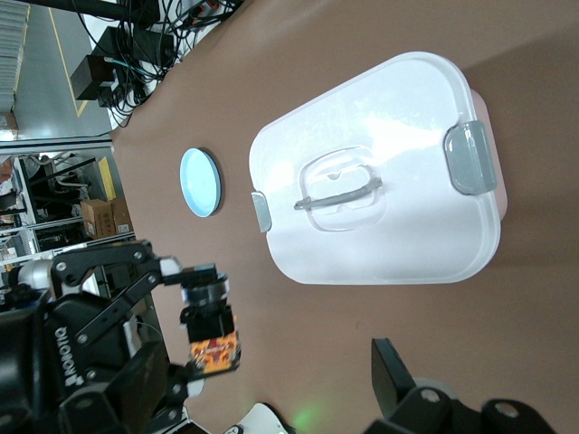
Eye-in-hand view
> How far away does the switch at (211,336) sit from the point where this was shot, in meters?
0.266 m
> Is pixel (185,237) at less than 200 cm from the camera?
yes
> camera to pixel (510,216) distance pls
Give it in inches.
17.3 in
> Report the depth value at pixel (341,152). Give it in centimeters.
42.6 cm
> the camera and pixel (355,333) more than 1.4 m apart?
no
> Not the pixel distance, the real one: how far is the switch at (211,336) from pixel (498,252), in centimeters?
38.9 cm
